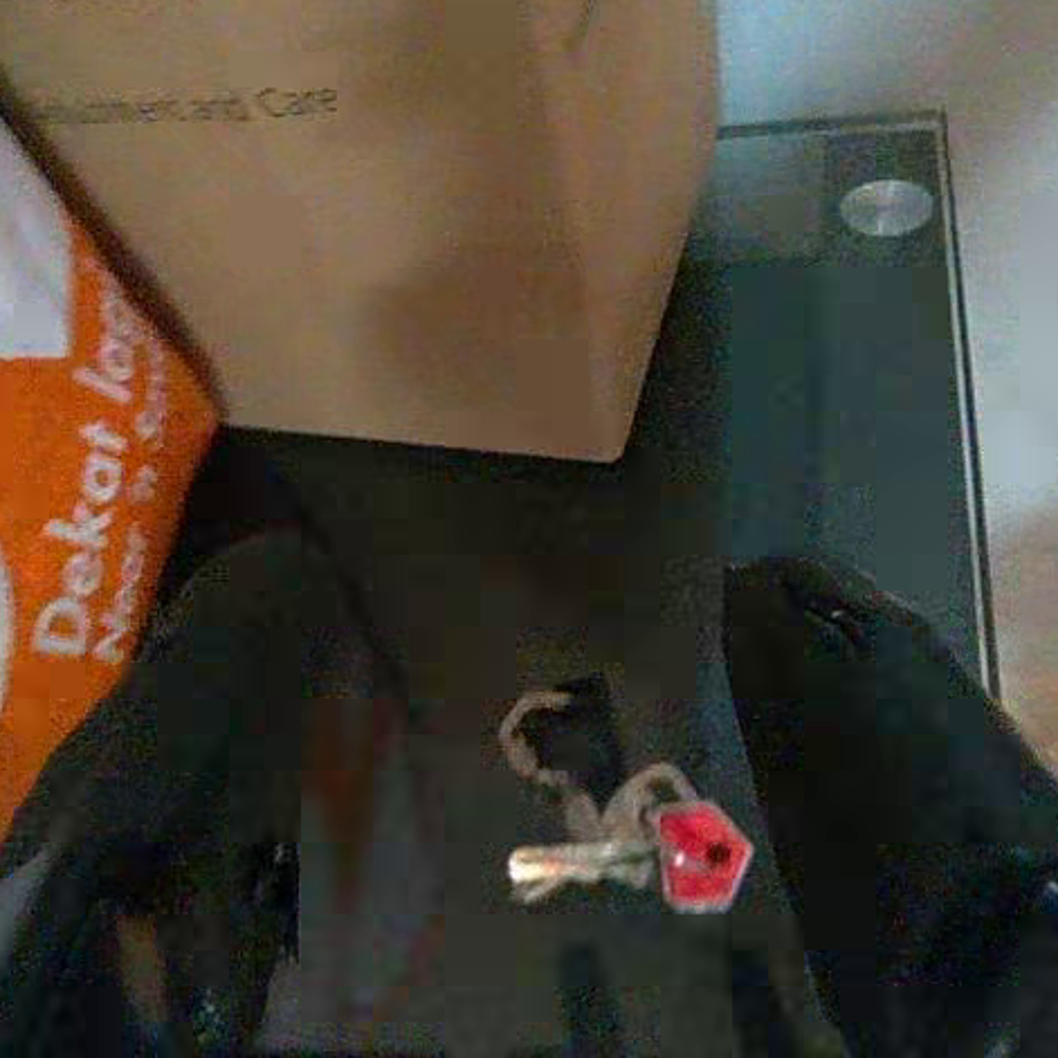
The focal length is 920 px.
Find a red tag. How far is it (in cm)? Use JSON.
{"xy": [706, 854], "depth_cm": 19.5}
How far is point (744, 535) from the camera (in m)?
0.26
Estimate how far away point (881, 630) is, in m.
0.07
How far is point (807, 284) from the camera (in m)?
0.31
